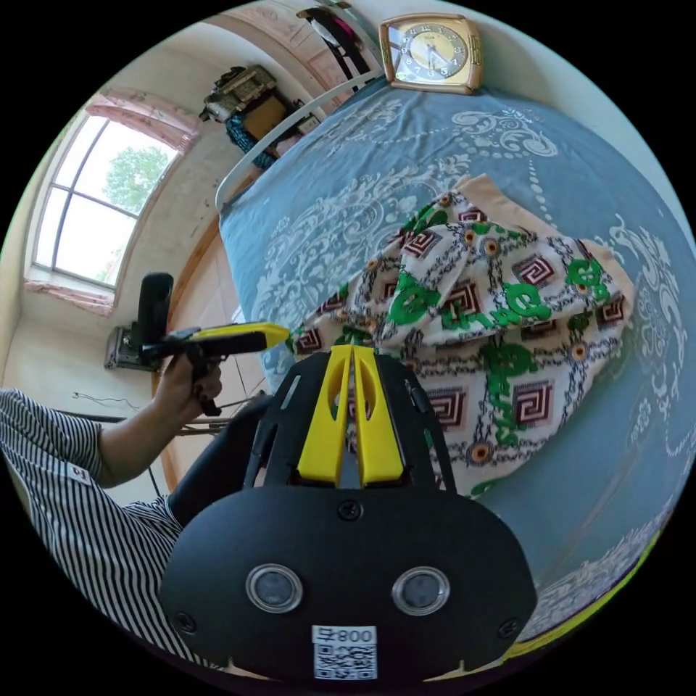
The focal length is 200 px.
> From the camera, how far is point (274,253)? Measure in m.
Point (274,253) sits about 0.439 metres away.
> Could you figure out which of point (489,483) and point (434,221) is farther away?
Point (434,221) is more distant.
> What depth does the camera see point (183,258) at? Measure in m.
I'd estimate 2.467 metres.
> From the camera's point of view, is point (417,254) more than 0.2 metres away?
yes
> Can you tell if point (201,324) is more than 4 metres away from the camera?
no
> Depth reading at point (471,439)? Measure in m.
It's roughly 0.192 metres from the lens.
> Based on this photo, what's the distance between point (489,483) and point (417,254)? Measure in m.
0.304 metres or so.
> How far is it from point (201,324) over to point (434,221)? Measure in m.
2.827 metres or so.
